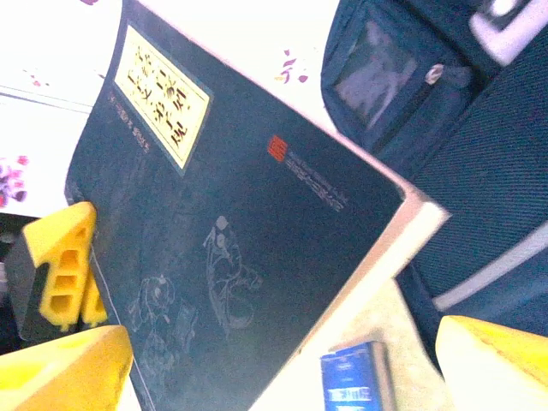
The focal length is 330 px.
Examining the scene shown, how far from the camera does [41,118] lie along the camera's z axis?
0.689 m

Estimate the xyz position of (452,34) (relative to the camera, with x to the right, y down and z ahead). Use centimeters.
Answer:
(13.3, -13.0, 24.9)

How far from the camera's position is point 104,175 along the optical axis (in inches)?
6.92

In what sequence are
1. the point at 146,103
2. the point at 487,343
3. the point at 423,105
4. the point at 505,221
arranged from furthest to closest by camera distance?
the point at 423,105 → the point at 505,221 → the point at 146,103 → the point at 487,343

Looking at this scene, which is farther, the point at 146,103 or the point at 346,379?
the point at 346,379

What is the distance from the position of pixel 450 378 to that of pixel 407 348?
0.918ft

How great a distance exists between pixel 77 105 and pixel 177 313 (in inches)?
28.91

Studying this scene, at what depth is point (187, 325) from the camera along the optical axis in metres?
0.120

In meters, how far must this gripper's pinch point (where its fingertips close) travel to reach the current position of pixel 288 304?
0.010

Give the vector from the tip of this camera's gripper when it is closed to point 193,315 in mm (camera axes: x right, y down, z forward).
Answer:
(-31, 2, 25)

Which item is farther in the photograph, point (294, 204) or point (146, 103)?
point (146, 103)

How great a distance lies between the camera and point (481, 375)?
74 millimetres

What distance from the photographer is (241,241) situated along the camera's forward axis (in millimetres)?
105

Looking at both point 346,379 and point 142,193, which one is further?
point 346,379

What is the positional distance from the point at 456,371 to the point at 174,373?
9.4cm

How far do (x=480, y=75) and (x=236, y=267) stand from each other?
0.226m

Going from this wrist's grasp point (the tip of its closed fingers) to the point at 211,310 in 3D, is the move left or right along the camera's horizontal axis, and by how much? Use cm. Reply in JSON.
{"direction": "left", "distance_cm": 2.4}

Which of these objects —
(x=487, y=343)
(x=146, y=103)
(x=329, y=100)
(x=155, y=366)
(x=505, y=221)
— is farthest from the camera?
(x=329, y=100)

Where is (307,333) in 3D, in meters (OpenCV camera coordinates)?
(0.008, 0.033, 0.087)

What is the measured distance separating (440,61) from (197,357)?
0.270 metres

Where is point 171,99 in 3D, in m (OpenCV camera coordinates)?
(-0.043, -0.044, 0.137)

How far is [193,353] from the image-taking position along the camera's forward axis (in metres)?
0.117

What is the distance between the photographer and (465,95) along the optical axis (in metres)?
0.238

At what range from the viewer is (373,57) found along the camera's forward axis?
1.079ft

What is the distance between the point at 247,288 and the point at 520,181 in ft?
0.576

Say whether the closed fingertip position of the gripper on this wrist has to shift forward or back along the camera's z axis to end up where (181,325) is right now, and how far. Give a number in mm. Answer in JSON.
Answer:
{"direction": "forward", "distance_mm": 29}

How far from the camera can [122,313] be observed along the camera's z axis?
150mm
